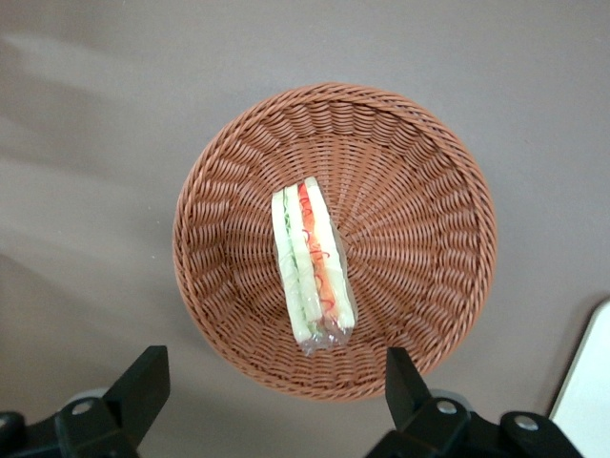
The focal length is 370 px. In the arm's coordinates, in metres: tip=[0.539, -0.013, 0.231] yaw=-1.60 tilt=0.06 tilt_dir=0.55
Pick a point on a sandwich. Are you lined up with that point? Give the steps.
Sandwich: pixel (314, 272)
Spot straight below the gripper: (296, 282)
Gap right in the picture ≈ 0.014 m
Gap up in the picture ≈ 0.007 m
Picture right, in the arm's axes = (cos(yaw), sin(yaw)) = (cos(-1.60), sin(-1.60)) = (-0.029, -1.000)
Picture up, in the arm's axes = (-sin(yaw), cos(yaw)) = (1.000, -0.029)
Move = gap right · picture right + gap up · picture up = 0.014 · (-0.029, -1.000) + 0.007 · (1.000, -0.029) = (0.007, -0.014) m
Goal = tip + move = (0.539, -0.013) + (0.007, -0.014) = (0.546, -0.027) m
Distance to move = √(0.007² + (-0.014)²) = 0.016 m
Lined up (within 0.02 m)? 0.016 < 0.02, so yes
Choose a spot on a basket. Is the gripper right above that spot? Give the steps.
Basket: pixel (419, 191)
Spot straight below the gripper: (296, 282)
Gap right in the picture ≈ 0.118 m
Gap up in the picture ≈ 0.069 m
Picture right, in the arm's axes = (cos(yaw), sin(yaw)) = (cos(-1.60), sin(-1.60)) = (-0.029, -1.000)
Picture up, in the arm's axes = (-sin(yaw), cos(yaw)) = (1.000, -0.029)
Move = gap right · picture right + gap up · picture up = 0.118 · (-0.029, -1.000) + 0.069 · (1.000, -0.029) = (0.066, -0.120) m
Goal = tip + move = (0.539, -0.013) + (0.066, -0.120) = (0.605, -0.133) m
Distance to move = √(0.066² + (-0.120)²) = 0.137 m
Lined up (within 0.02 m)? 0.137 ≥ 0.02, so no
